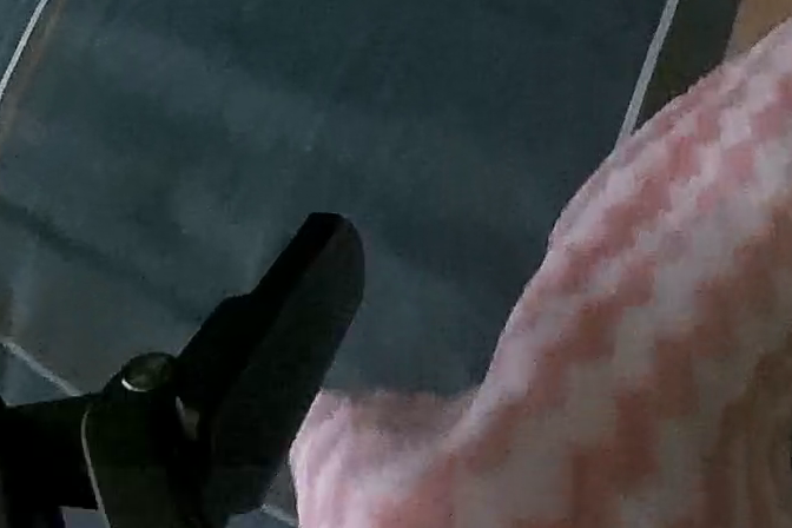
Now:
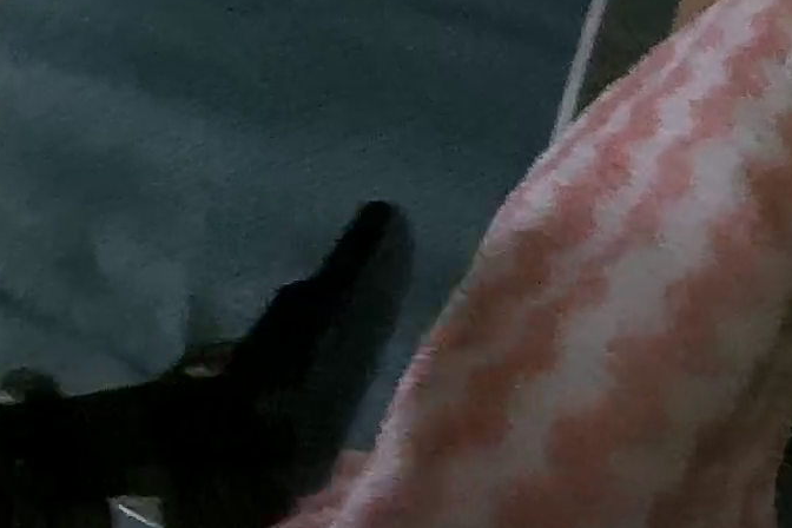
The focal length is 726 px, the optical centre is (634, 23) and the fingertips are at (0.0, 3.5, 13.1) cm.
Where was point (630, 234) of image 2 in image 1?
[702, 211]
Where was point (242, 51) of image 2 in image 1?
[334, 36]
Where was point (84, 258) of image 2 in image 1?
[160, 213]
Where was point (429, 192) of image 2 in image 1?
[506, 171]
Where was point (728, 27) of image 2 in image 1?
[777, 58]
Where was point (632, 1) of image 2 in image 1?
[689, 32]
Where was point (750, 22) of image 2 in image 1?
out of view
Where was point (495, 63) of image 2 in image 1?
[569, 69]
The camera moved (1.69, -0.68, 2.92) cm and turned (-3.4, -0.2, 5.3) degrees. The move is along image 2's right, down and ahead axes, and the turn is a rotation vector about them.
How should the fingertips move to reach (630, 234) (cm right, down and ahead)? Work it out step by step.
In image 1: (702, 211)
Lens distortion: small
Without the rotation = (702, 211) rotated by (3.4, 0.2, -5.3) degrees = (719, 159)
Parallax in x = 719 - 630 = 89 px
Pixels from centre = 719 - 634 = 85 px
Depth = (focal length * move right - pixels from centre * move ahead) / parallax = (726 * 1.69 - 85 * 2.92) / 89 = (1226.94 - 248.2) / 89 = 978.74 / 89 = 11.0 cm
Right of the camera = (x - centre x) * depth / focal length = (630 - 634) * 11.0 / 726 = -0.1 cm
Down from the camera = (y - centre y) * depth / focal length = (234 - 23) * 11.0 / 726 = 3.2 cm
Offset = (right, down, depth) - fingertips = (-0.1, 3.2, 11.0) - (0.0, 3.5, 13.1) = (-0.1, -0.3, -2.1) cm
Would closing now pinch that exact spot? yes
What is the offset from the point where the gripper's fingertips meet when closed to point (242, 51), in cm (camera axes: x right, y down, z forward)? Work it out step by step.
In image 1: (334, 36)
Lens distortion: too large to triangulate
Depth by eye ~ 17.0 cm
Right of the camera ~ -10.3 cm
Down from the camera ~ 0.7 cm
Offset = (right, down, depth) - fingertips = (-10.3, 0.7, 17.0) - (0.0, 3.5, 13.1) = (-10.3, -2.8, 3.9) cm
Would closing now pinch that exact spot? no
